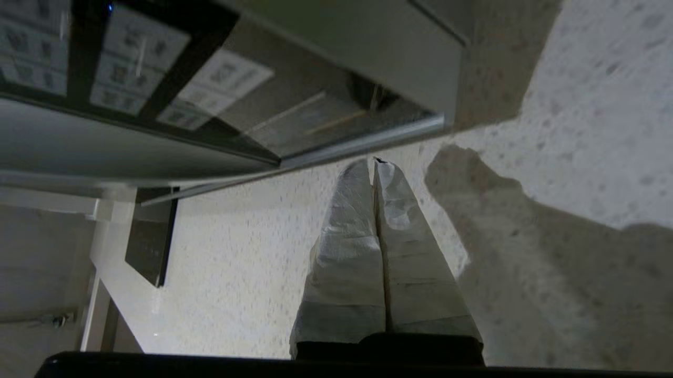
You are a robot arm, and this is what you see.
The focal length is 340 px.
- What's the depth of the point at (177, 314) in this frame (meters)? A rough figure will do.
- Roughly 0.37 meters.
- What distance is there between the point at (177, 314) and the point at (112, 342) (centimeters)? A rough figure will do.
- Roughly 102 centimeters.
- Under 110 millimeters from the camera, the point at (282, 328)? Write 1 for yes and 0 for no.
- 0
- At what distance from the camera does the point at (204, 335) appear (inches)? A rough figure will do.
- Roughly 12 inches.
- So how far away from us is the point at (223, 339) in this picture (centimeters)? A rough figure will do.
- Roughly 26 centimeters.
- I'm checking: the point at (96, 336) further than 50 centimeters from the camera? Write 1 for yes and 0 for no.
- 1
